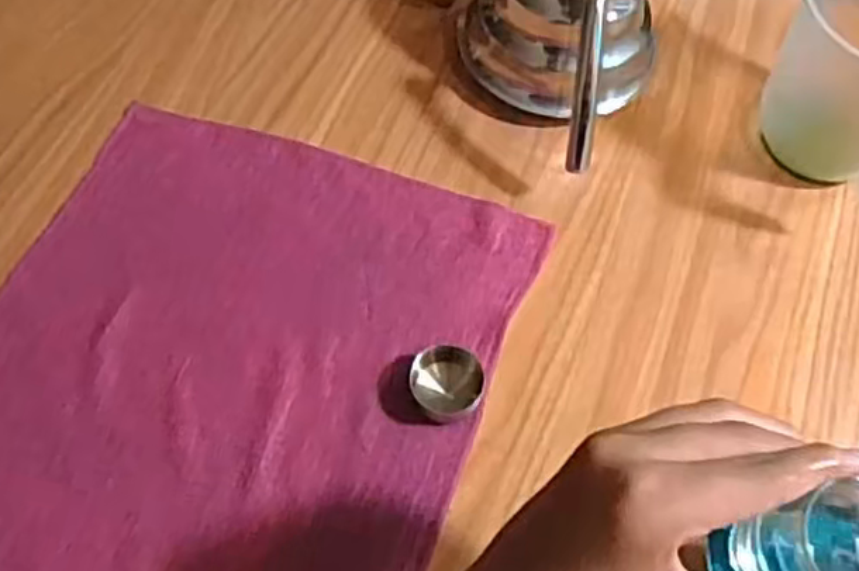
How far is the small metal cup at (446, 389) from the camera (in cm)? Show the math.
Endpoints: (407, 384), (485, 384)
Real size ≈ 4.5 cm
Size in the image = 485 - 407 = 78 px
Focal length ≈ 890 px
Distance = focal length × real size / size in the image = 890 × 4.5 / 78 = 51.3 cm
